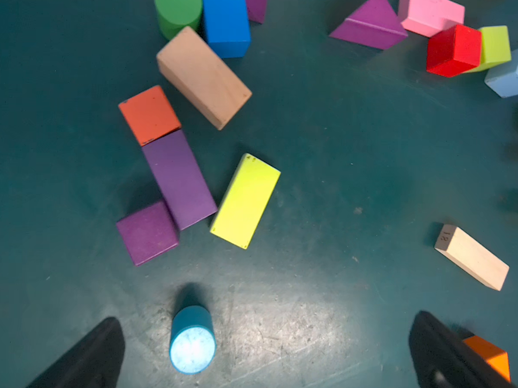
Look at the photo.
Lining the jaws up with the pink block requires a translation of 14.6 centimetres to the right and 7.9 centimetres up.
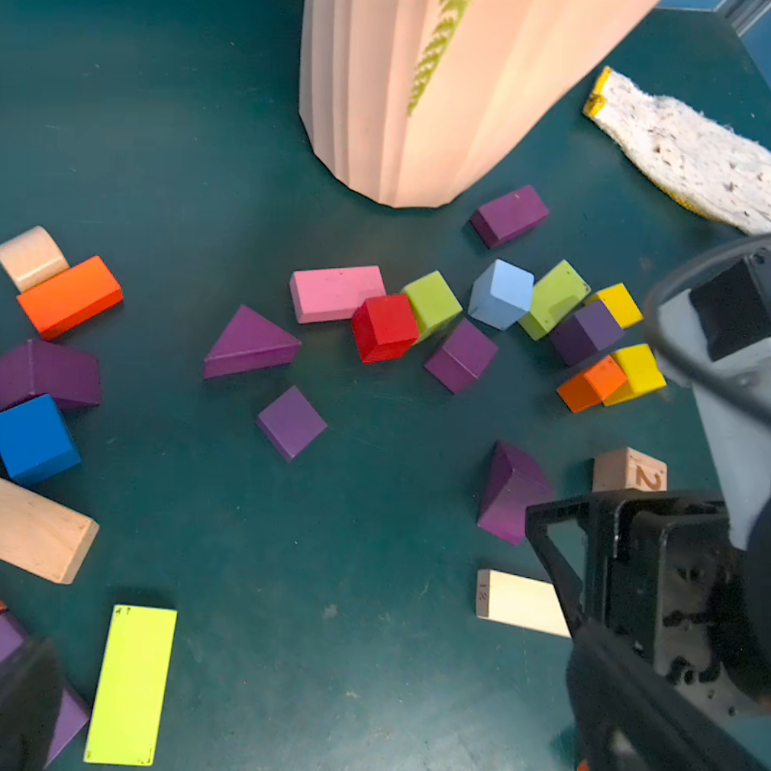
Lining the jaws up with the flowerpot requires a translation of 10.5 centimetres to the right and 10.9 centimetres up.
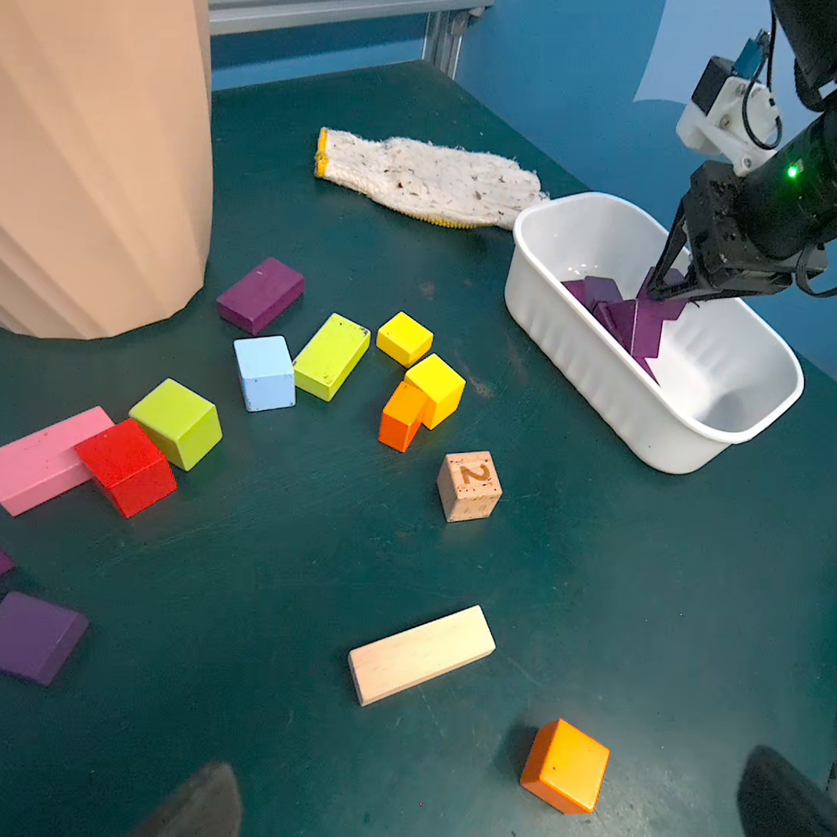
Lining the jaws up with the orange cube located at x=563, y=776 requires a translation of 3.7 centimetres to the right and 13.6 centimetres down.
